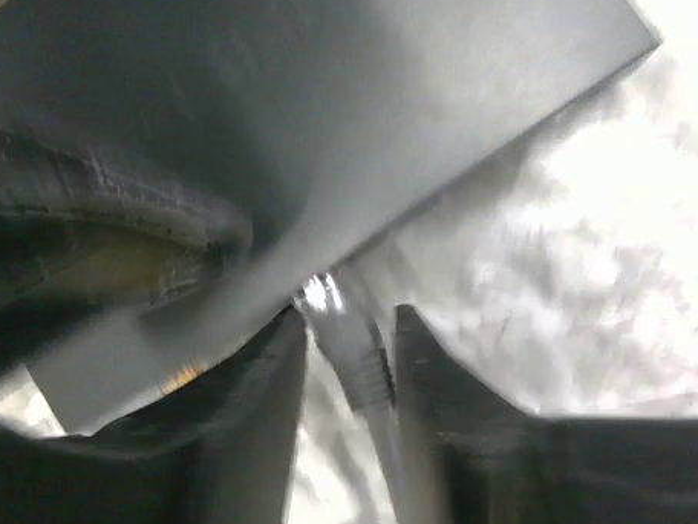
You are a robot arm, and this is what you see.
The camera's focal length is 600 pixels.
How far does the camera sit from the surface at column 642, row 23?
The distance between the camera and the surface at column 642, row 23 comes out to 11.5cm.

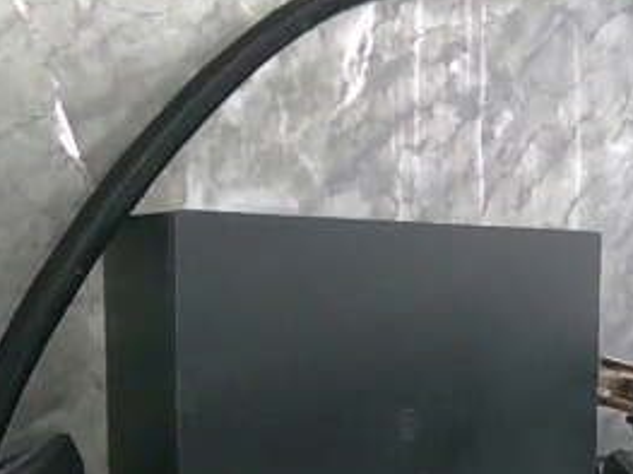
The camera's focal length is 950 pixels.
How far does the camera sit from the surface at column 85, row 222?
The distance between the camera and the surface at column 85, row 222 comes out to 15.4cm.

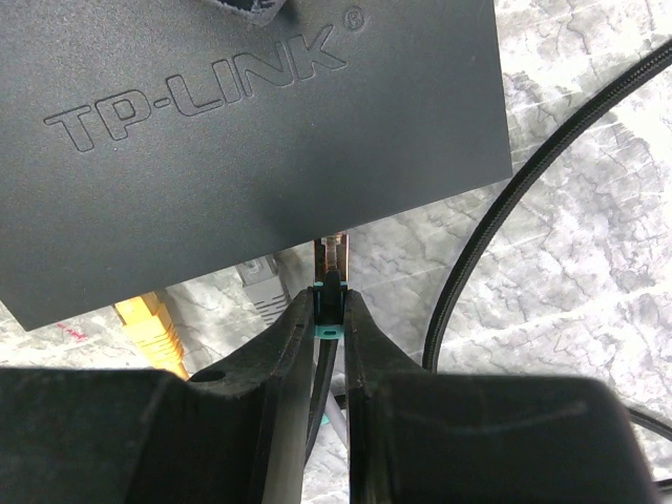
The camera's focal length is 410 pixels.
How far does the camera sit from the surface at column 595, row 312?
The distance between the camera and the surface at column 595, row 312 comes out to 18.3cm.

